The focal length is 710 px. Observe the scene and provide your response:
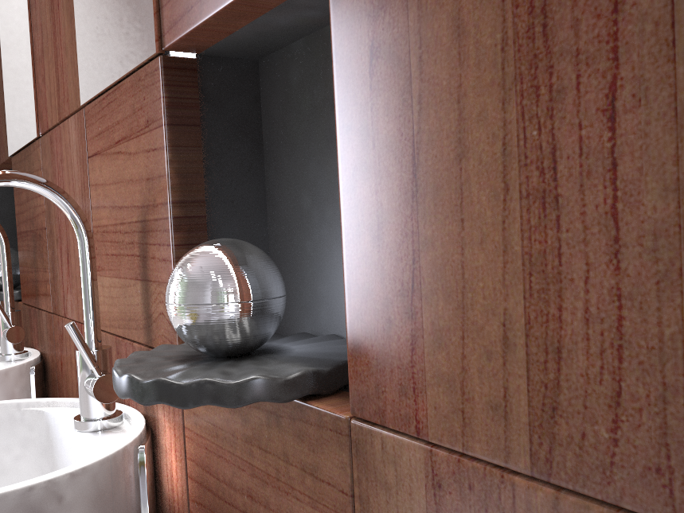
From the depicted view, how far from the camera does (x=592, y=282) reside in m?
0.31

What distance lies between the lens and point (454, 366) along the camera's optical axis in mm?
388

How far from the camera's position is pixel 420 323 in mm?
410

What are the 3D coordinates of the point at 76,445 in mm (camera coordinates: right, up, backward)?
(-308, -220, -814)

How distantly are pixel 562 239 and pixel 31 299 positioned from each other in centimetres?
133

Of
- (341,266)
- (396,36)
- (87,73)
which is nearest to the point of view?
(396,36)

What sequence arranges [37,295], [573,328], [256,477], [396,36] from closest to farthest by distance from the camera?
1. [573,328]
2. [396,36]
3. [256,477]
4. [37,295]

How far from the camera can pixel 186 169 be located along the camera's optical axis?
2.45ft

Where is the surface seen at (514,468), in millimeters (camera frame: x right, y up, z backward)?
(87, -107, -356)

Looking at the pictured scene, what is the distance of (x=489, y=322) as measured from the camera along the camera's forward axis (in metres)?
0.36

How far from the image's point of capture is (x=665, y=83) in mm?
277

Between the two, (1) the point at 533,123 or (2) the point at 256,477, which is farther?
(2) the point at 256,477

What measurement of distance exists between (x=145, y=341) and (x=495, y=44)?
0.61 meters

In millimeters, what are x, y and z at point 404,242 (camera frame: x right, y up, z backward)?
(37, 8, -416)

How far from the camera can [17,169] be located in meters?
1.46

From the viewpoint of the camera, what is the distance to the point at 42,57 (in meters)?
1.19

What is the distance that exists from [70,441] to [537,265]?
69cm

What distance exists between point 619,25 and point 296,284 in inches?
20.1

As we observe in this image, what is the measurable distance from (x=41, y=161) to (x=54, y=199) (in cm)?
50

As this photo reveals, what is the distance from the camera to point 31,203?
136 cm

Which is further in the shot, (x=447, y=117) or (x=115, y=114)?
(x=115, y=114)

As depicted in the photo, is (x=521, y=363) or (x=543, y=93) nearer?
(x=543, y=93)

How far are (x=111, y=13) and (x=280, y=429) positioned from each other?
0.56 metres
